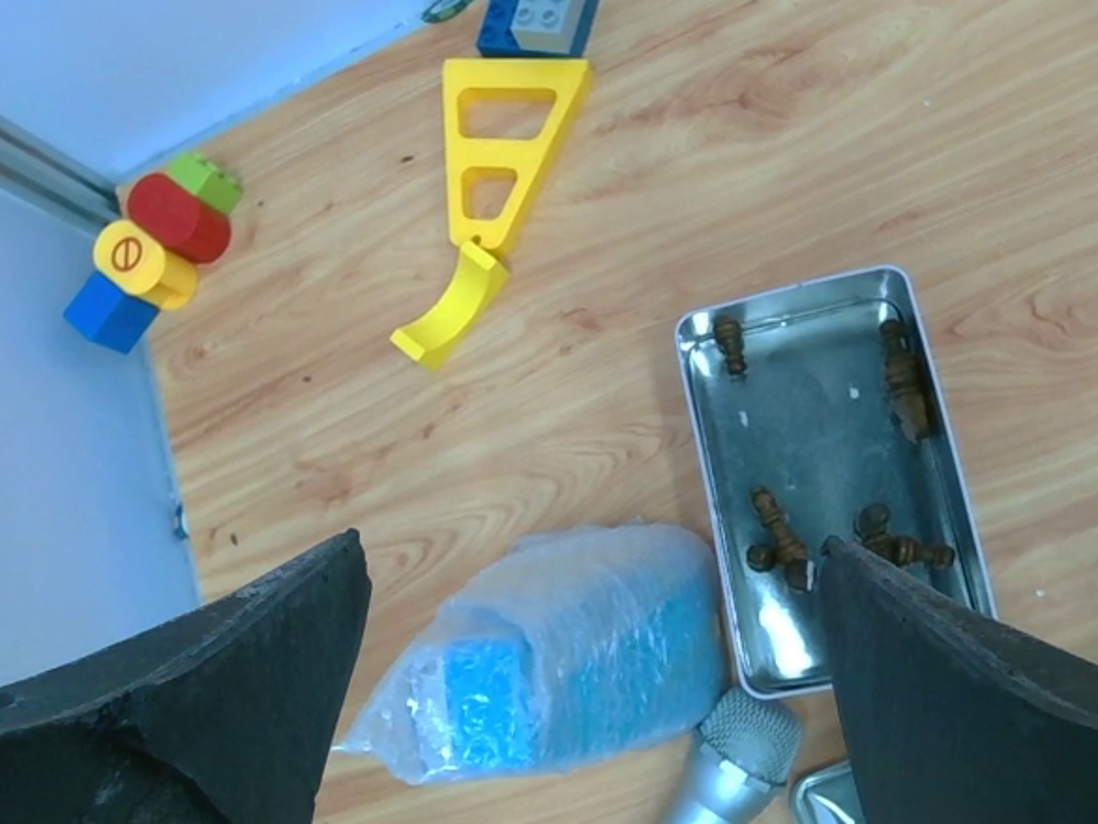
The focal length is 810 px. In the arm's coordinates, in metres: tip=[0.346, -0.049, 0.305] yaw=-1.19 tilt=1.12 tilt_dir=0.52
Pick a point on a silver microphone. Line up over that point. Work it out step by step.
Silver microphone: at (746, 735)
Spot straight below the gripper: (748, 605)
Offset right in the picture ≈ 0.001 m
Offset up in the picture ≈ -0.061 m
Picture right, in the arm's axes = (cos(yaw), sin(yaw)) = (cos(-1.19), sin(-1.19)) = (0.372, -0.928)
Picture up, in the arm's axes = (-sin(yaw), cos(yaw)) = (0.928, 0.372)
Move = offset right · picture right + offset up · picture up = 0.001 · (0.372, -0.928) + (-0.061) · (0.928, 0.372) = (-0.056, -0.024) m
Target = tip + move = (0.346, -0.049) + (-0.056, -0.024) = (0.290, -0.073) m
Distance to move = √((-0.056)² + (-0.024)²) = 0.061 m
Lined up before moving (within 0.02 m)? 0.061 ≥ 0.02, so no
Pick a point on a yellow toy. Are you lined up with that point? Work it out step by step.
Yellow toy: at (428, 338)
Spot straight below the gripper: (748, 605)
Offset right in the picture ≈ -0.180 m
Offset up in the picture ≈ 0.154 m
Picture right, in the arm's axes = (cos(yaw), sin(yaw)) = (cos(-1.19), sin(-1.19)) = (0.372, -0.928)
Picture up, in the arm's axes = (-sin(yaw), cos(yaw)) = (0.928, 0.372)
Move = offset right · picture right + offset up · picture up = -0.180 · (0.372, -0.928) + 0.154 · (0.928, 0.372) = (0.076, 0.224) m
Target = tip + move = (0.346, -0.049) + (0.076, 0.224) = (0.422, 0.175) m
Distance to move = √(0.076² + 0.224²) = 0.237 m
Lined up (within 0.02 m)? 0.237 ≥ 0.02, so no
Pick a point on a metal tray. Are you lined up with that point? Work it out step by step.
Metal tray: at (802, 439)
Spot straight below the gripper: (748, 605)
Offset right in the picture ≈ 0.030 m
Offset up in the picture ≈ 0.087 m
Picture right, in the arm's axes = (cos(yaw), sin(yaw)) = (cos(-1.19), sin(-1.19)) = (0.372, -0.928)
Picture up, in the arm's axes = (-sin(yaw), cos(yaw)) = (0.928, 0.372)
Move = offset right · picture right + offset up · picture up = 0.030 · (0.372, -0.928) + 0.087 · (0.928, 0.372) = (0.092, 0.005) m
Target = tip + move = (0.346, -0.049) + (0.092, 0.005) = (0.438, -0.044) m
Distance to move = √(0.092² + 0.005²) = 0.092 m
Lined up (within 0.02 m)? 0.092 ≥ 0.02, so no
